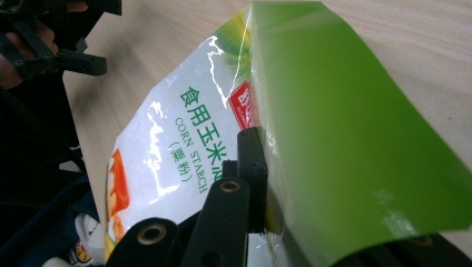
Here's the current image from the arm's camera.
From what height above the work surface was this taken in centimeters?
It's 14.5 centimetres up.
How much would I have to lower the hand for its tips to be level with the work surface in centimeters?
The tips are 5.0 centimetres up.
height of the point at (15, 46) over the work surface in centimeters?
It's 10.3 centimetres up.
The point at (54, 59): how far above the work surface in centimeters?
Its height is 7.9 centimetres.
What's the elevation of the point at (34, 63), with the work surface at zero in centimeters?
Its height is 9.0 centimetres.
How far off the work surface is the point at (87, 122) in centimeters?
It's 0.0 centimetres up.
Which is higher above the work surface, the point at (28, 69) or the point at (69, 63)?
It's the point at (28, 69).
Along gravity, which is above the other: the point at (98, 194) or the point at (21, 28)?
It's the point at (21, 28).
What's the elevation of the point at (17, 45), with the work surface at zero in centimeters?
Its height is 10.3 centimetres.
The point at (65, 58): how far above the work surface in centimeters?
Its height is 7.1 centimetres.
